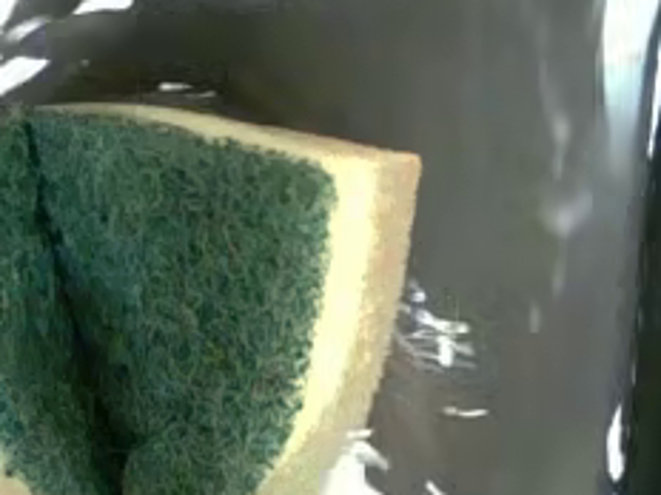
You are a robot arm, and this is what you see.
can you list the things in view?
there's a two-layer sponge and a shiny grey surface behind it.
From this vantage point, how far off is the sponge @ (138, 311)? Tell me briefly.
In camera coordinates, the sponge @ (138, 311) has a depth of 9 centimeters.
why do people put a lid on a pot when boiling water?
the lid keeps the heat in so the water boils faster.
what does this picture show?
it's a close-up of a creased scouring sponge resting on a shiny dark grey surface with bright reflections.
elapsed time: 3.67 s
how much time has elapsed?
3.67 seconds
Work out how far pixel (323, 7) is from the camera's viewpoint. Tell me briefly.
The distance from the camera to pixel (323, 7) is 14 centimeters.
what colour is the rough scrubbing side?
it's dark green.
